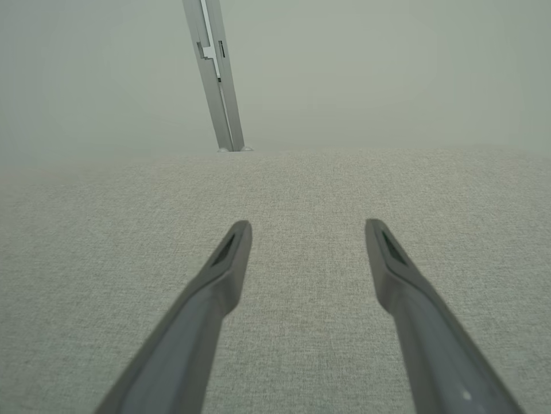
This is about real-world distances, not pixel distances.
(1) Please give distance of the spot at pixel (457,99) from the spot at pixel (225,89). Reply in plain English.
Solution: Around 58.5 centimetres.
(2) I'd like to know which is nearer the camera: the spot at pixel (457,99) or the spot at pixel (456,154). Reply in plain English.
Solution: The closer one is the spot at pixel (456,154).
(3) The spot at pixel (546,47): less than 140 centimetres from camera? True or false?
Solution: True
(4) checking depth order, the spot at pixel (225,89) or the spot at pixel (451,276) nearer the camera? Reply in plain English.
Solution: The spot at pixel (451,276) is closest.
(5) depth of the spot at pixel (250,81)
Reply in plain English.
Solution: I'd say 69.9 centimetres.
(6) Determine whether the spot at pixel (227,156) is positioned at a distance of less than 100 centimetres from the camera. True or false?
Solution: True
